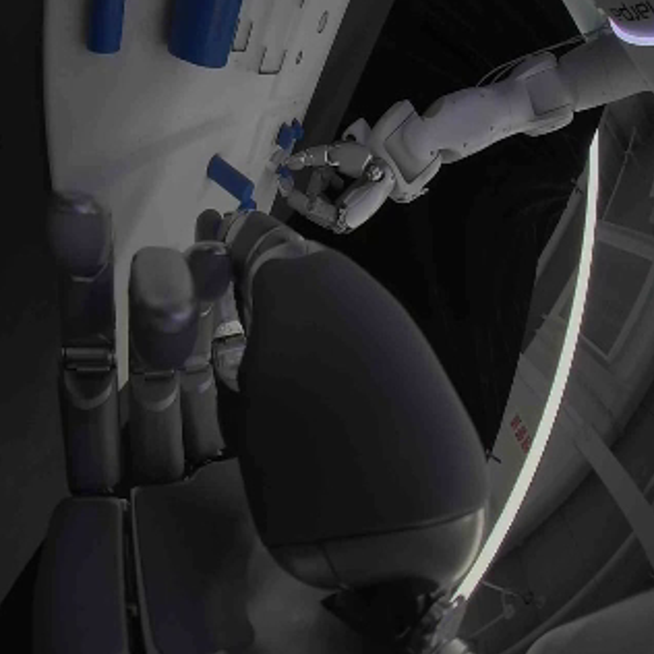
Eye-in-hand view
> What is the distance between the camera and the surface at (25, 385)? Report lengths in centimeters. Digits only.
9.7
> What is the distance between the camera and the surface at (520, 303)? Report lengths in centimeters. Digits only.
108.0
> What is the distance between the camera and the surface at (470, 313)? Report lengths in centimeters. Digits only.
101.1
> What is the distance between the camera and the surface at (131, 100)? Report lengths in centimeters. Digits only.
9.0
